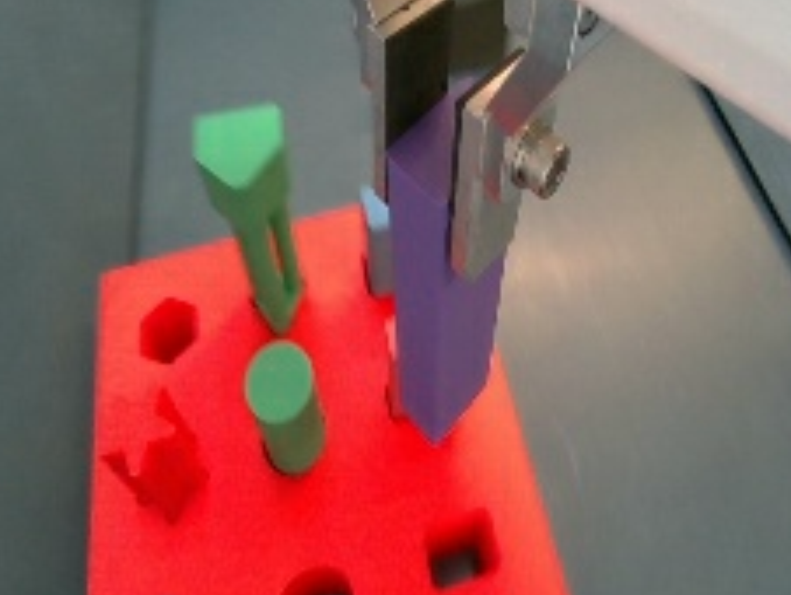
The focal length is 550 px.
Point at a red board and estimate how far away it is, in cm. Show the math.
Position in the image: (250, 544)
Edges: (92, 544), (519, 434)
Apparent size = sqrt((519 - 92)^2 + (544 - 434)^2) = 441 px
Real size: about 22.7 cm
Depth = focal length * real size / apparent size = 550 * 22.7 / 441 = 28.3 cm
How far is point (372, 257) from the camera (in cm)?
31.5
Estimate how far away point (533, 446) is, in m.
0.35
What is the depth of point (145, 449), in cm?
24.5
